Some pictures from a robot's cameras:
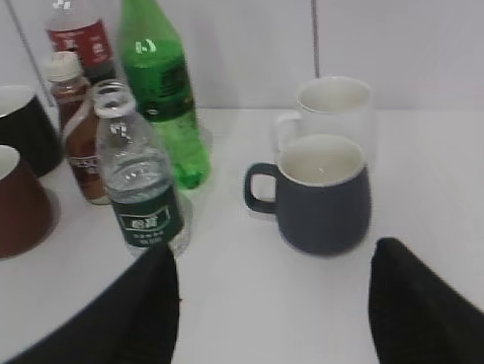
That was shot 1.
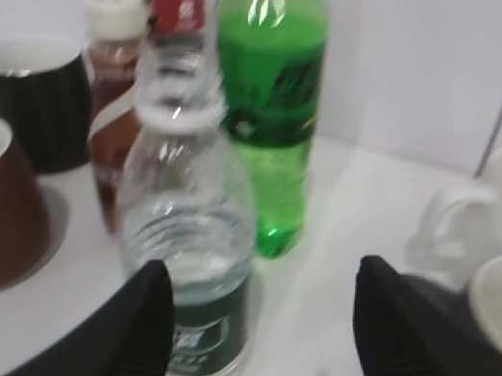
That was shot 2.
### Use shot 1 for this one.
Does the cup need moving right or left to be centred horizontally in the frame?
left

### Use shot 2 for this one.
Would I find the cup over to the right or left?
left

